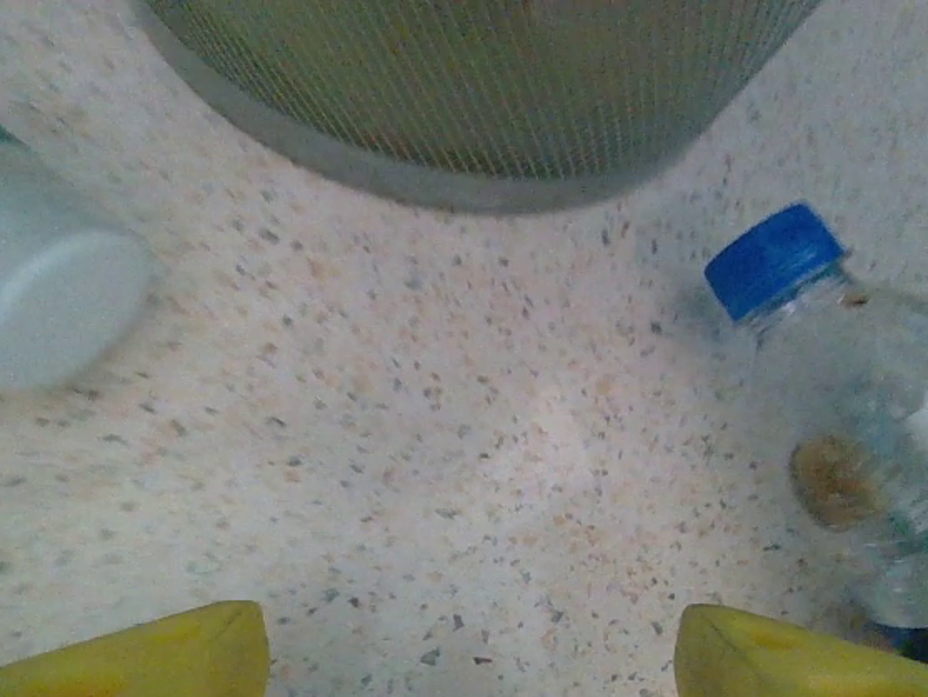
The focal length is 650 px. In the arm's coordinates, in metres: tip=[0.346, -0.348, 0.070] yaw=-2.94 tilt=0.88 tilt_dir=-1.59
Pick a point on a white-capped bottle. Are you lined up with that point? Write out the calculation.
White-capped bottle: pixel (29, 284)
Going straight down, the gripper lands at: (405, 642)
Gap right in the picture ≈ -0.074 m
Gap up in the picture ≈ 0.056 m
Picture right, in the arm's axes = (cos(yaw), sin(yaw)) = (cos(-2.94), sin(-2.94)) = (-0.980, -0.200)
Picture up, in the arm's axes = (-sin(yaw), cos(yaw)) = (0.200, -0.980)
Move = gap right × picture right + gap up × picture up = -0.074 × (-0.980, -0.200) + 0.056 × (0.200, -0.980) = (0.084, -0.040) m
New position = tip + move = (0.346, -0.348) + (0.084, -0.040) = (0.430, -0.388) m
Length of the move = √(0.084² + (-0.040)²) = 0.093 m
Lined up (within 0.02 m)? 0.093 ≥ 0.02, so no
